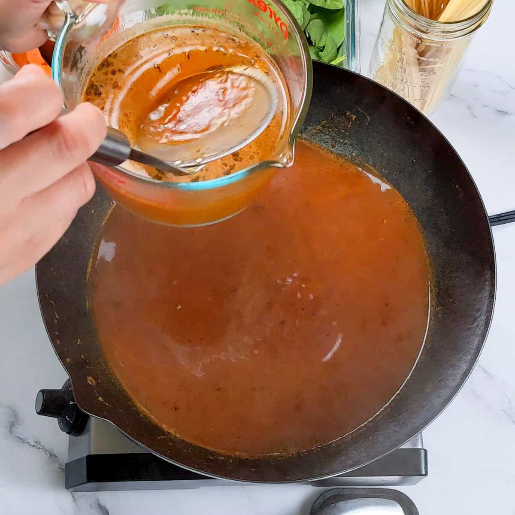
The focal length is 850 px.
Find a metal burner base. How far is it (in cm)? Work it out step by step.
Pixel: (152, 472)
Edge pixels: (67, 461), (425, 472)
Size in the image = √((425 − 67)² + (472 − 461)²) = 358 px
Actual size ≈ 25.7 cm
Depth = focal length × actual size / size in the image = 850 × 25.7 / 358 = 61.0 cm
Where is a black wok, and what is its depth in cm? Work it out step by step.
Pixel: (450, 285)
Edge pixels: (80, 402), (481, 205)
Size in the image = √((481 − 80)² + (402 − 205)²) = 447 px
Actual size ≈ 34.2 cm
Depth = focal length × actual size / size in the image = 850 × 34.2 / 447 = 65.0 cm
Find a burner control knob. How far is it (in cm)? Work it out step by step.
Pixel: (62, 409)
Edge pixels: (39, 389), (83, 429)
Size in the image = √((83 − 39)² + (429 − 389)²) = 59 px
Actual size ≈ 4.2 cm
Depth = focal length × actual size / size in the image = 850 × 4.2 / 59 = 60.5 cm
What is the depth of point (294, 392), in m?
0.636
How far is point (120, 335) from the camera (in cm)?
65.0
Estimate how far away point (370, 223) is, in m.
0.686
